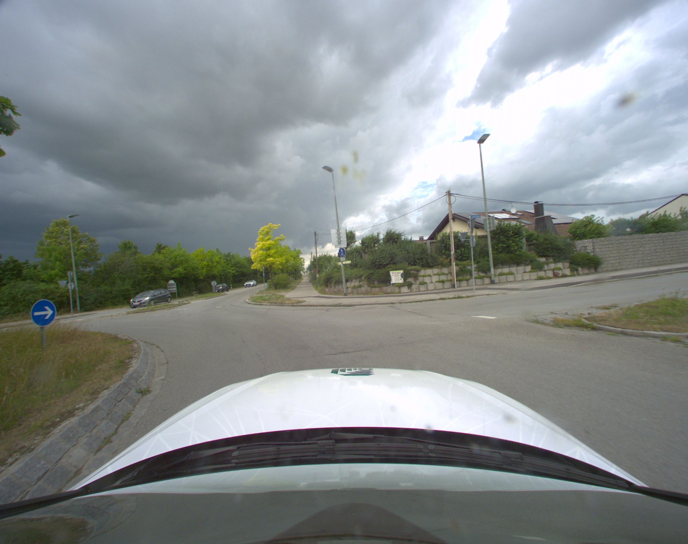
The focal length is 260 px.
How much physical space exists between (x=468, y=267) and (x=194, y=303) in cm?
2002

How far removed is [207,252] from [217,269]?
428cm

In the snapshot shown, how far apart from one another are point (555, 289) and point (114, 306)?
111 feet

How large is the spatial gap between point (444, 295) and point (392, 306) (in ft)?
9.48

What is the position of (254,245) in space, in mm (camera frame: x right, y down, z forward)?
(-10979, -2865, 29935)

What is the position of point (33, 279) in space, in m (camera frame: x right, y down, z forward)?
(-27.00, 0.71, 22.03)

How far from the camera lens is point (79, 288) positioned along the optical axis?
74.2 feet

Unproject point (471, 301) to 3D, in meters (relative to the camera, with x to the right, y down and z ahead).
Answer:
(4.82, 1.19, 10.13)

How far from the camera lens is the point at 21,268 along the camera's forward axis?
22.0m

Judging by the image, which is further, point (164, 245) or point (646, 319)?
point (164, 245)

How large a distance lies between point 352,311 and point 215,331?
475cm

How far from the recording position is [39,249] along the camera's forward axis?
79.3 ft

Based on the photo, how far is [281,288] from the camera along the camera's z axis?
31422 mm

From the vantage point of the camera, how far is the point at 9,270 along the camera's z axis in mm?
21739

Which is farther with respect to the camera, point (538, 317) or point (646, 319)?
point (538, 317)

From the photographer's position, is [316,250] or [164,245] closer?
[316,250]

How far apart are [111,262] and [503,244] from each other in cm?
3735

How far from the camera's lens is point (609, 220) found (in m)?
18.8

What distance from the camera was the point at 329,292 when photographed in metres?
19.3

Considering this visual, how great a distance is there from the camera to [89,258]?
27266 millimetres

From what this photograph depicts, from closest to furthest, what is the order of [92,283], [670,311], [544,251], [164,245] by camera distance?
[670,311] → [544,251] → [92,283] → [164,245]

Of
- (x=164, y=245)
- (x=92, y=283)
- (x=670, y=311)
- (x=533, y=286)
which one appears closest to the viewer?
(x=670, y=311)

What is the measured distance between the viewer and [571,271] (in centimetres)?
1533
